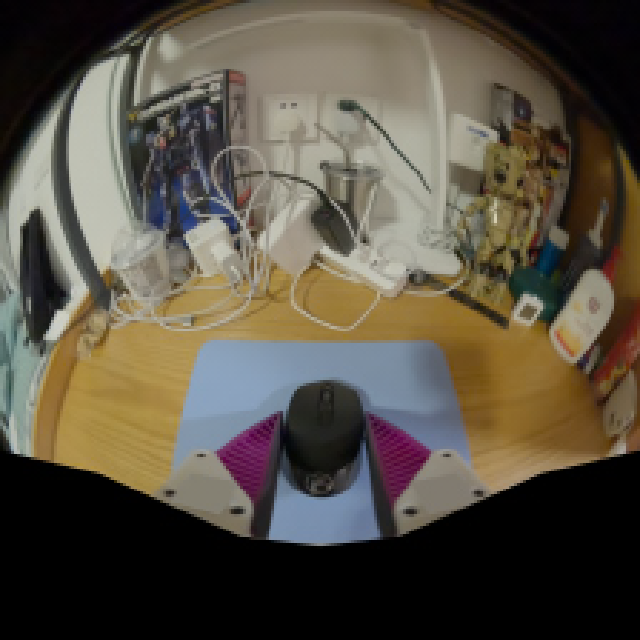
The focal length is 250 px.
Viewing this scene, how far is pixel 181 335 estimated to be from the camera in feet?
0.882

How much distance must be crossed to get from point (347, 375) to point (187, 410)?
16.2 cm

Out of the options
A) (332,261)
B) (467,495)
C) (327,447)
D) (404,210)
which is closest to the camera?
(467,495)

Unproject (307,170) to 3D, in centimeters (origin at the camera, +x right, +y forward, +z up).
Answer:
(-2.2, 36.2, 24.7)

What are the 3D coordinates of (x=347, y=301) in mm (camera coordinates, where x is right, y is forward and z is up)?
(33, 310, 22)

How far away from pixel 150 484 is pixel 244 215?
0.394 m

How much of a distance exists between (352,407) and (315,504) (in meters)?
0.091

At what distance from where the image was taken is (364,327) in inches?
11.09

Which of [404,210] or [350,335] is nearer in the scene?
[350,335]

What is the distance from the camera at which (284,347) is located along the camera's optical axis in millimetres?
260

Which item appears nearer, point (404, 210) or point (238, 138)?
point (238, 138)

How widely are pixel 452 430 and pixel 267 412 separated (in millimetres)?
174

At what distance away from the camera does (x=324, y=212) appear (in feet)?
0.893

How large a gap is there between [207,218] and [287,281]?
17.5 cm

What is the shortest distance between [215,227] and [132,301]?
17.6cm

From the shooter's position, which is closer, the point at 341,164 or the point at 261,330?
the point at 261,330

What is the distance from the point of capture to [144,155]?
0.811 ft

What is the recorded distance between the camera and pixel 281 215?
28.7 centimetres

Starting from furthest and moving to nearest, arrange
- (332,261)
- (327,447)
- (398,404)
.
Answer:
(332,261) > (398,404) > (327,447)

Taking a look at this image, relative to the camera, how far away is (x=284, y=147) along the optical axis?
331 millimetres

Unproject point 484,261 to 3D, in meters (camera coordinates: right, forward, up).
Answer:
(0.240, 0.302, 0.085)

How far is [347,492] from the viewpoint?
0.533 ft

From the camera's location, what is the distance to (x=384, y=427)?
5.51 inches
